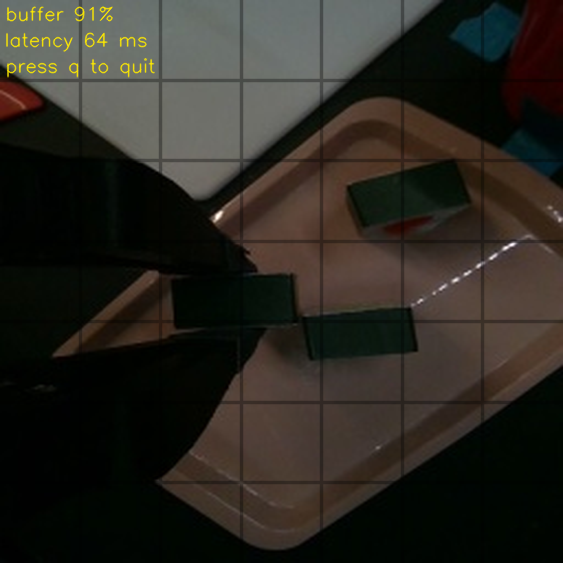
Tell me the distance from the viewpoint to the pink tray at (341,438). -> about 7.3 in
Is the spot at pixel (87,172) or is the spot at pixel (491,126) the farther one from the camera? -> the spot at pixel (491,126)
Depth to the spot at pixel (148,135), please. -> about 7.8 in
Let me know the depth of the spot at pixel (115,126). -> about 7.9 in
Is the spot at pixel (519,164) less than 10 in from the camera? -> yep
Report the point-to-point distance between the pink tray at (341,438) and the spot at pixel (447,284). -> about 3.7 in
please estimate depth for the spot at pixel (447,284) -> about 7.1 in
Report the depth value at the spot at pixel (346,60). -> about 7.3 in
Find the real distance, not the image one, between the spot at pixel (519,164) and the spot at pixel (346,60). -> about 3.5 in
